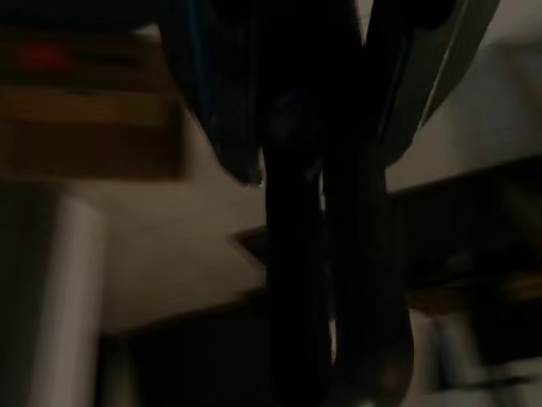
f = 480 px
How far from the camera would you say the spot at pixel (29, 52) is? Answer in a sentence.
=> The distance from the camera to the spot at pixel (29, 52) is 95.3cm.
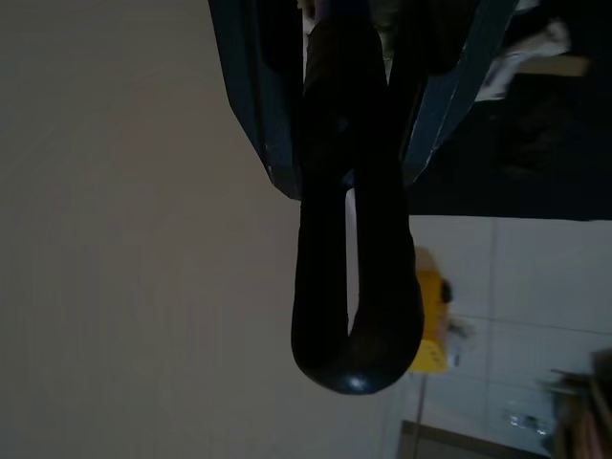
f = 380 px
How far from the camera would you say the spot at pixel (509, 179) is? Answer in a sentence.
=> The distance from the camera to the spot at pixel (509, 179) is 91.3cm.
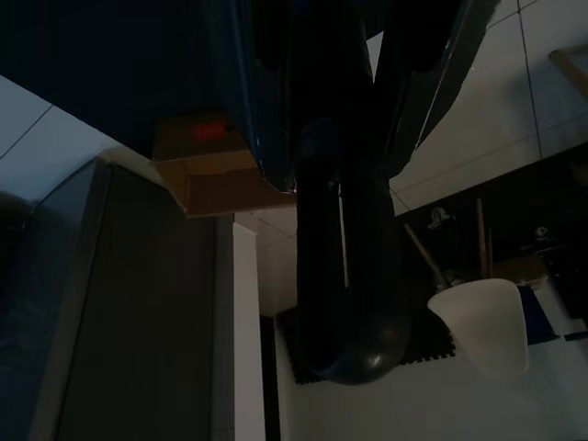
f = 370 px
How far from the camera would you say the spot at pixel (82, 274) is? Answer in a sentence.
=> The distance from the camera to the spot at pixel (82, 274) is 101.7cm.
